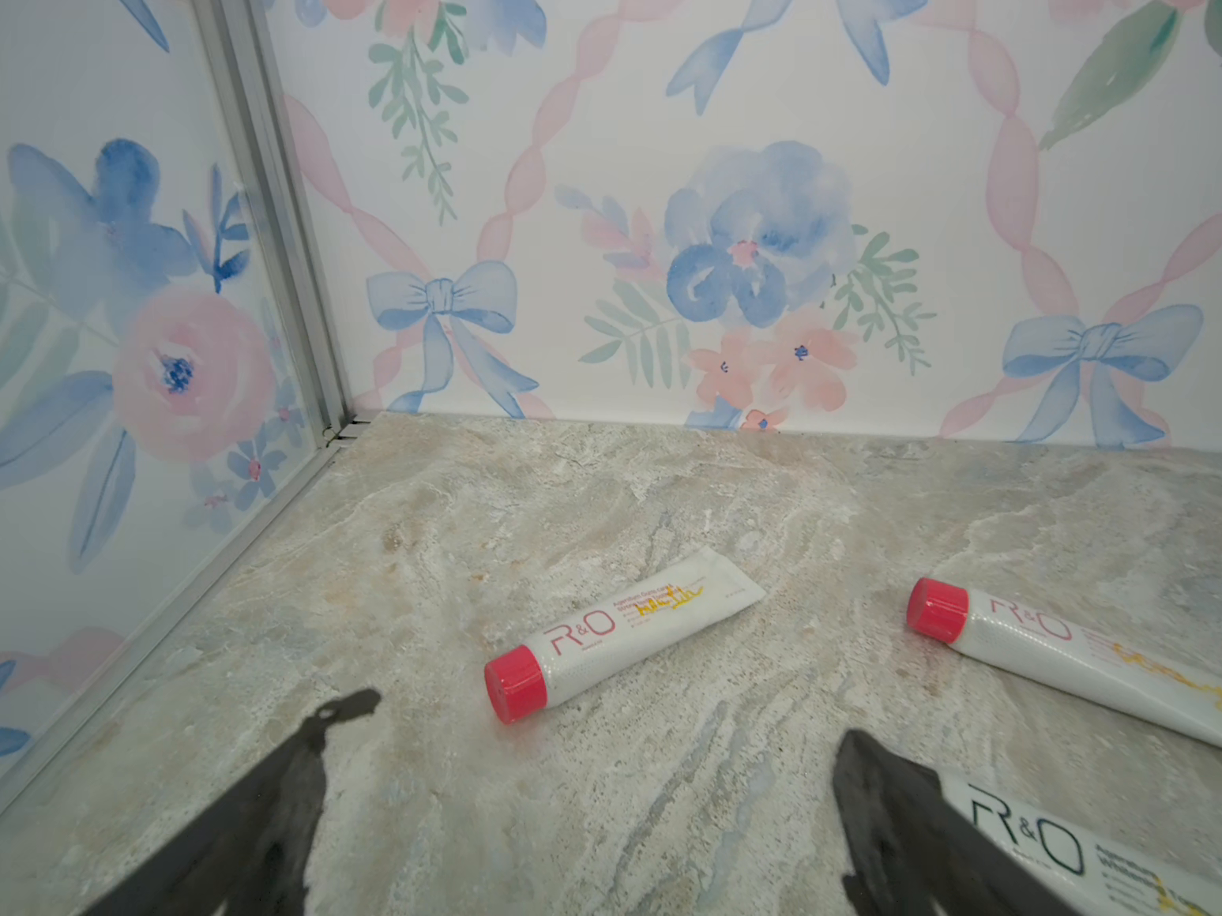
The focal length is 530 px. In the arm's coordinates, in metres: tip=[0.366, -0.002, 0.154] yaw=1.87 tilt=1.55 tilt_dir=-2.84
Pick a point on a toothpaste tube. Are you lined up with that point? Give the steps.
Toothpaste tube: at (700, 591)
Where the gripper would land if it went straight down: below the picture
Error right in the picture: about 0.061 m
Error up in the picture: about 0.161 m
Picture right, in the arm's axes = (cos(yaw), sin(yaw)) = (cos(1.87), sin(1.87)) = (-0.295, 0.956)
Picture up, in the arm's axes = (-sin(yaw), cos(yaw)) = (-0.956, -0.295)
Move = error right * picture right + error up * picture up = 0.061 * (-0.295, 0.956) + 0.161 * (-0.956, -0.295) = (-0.172, 0.011) m
Target = tip + move = (0.366, -0.002) + (-0.172, 0.011) = (0.194, 0.009) m
Length of the move = sqrt((-0.172)^2 + 0.011^2) = 0.172 m
Lined up (within 0.02 m)? 0.172 >= 0.02, so no
